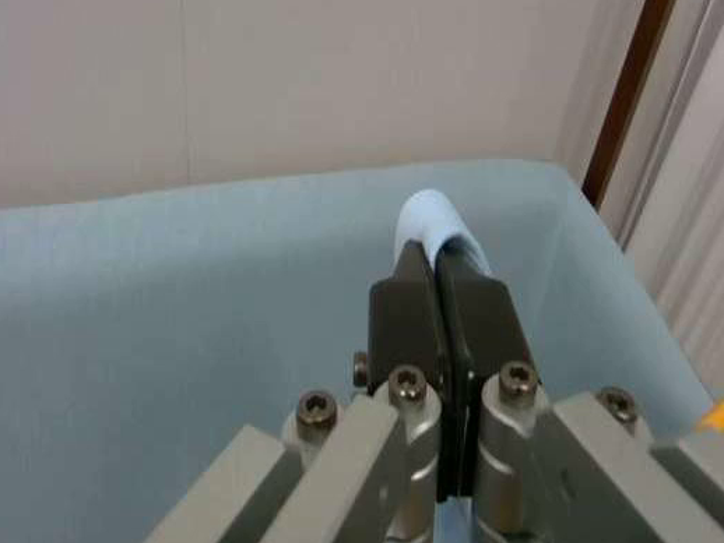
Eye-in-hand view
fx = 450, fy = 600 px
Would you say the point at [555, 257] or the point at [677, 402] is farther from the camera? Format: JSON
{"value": "point at [555, 257]"}
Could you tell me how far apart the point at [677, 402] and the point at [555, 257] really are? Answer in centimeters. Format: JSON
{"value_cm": 24.7}
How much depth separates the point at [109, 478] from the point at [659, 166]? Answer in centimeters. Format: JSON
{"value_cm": 55.2}
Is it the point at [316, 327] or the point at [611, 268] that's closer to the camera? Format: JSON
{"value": "point at [316, 327]"}
